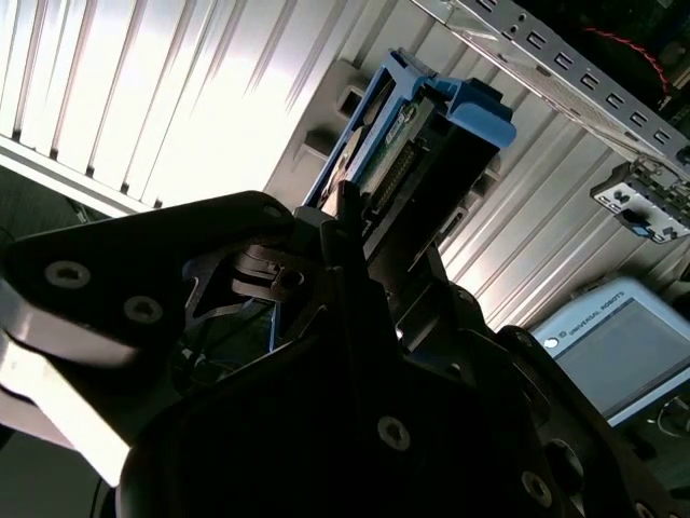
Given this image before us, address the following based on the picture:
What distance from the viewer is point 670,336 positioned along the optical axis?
544mm

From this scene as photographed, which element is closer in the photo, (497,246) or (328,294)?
(328,294)

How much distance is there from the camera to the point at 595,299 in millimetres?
518

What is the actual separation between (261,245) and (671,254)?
59.2 cm

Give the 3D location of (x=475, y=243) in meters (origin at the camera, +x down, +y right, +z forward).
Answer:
(-0.016, 0.160, 0.516)

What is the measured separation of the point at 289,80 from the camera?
0.423 m

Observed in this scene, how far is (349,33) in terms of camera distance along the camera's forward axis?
401 mm

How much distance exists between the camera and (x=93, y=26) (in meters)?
0.401

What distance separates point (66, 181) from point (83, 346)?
1.664 feet

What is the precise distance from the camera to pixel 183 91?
0.430 meters

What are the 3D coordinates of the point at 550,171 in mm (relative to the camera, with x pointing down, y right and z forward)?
(-95, 230, 471)

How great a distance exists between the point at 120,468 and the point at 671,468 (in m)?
2.732

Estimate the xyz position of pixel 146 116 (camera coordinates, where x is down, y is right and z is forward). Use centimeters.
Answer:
(-14.7, -20.7, 44.3)

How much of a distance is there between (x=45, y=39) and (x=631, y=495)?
0.537 meters

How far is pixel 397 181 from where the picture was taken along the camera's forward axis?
0.135 m

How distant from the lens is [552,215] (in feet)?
1.631

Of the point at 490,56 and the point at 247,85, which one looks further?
the point at 247,85

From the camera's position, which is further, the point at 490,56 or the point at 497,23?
the point at 490,56

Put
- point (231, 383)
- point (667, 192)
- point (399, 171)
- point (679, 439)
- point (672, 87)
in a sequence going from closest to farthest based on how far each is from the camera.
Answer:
point (231, 383) → point (399, 171) → point (667, 192) → point (672, 87) → point (679, 439)

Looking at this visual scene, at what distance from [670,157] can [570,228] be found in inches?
9.05

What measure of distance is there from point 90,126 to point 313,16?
26.1 centimetres

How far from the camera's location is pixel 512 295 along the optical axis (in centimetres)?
55.3

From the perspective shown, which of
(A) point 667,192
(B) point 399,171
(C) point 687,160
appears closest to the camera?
(B) point 399,171
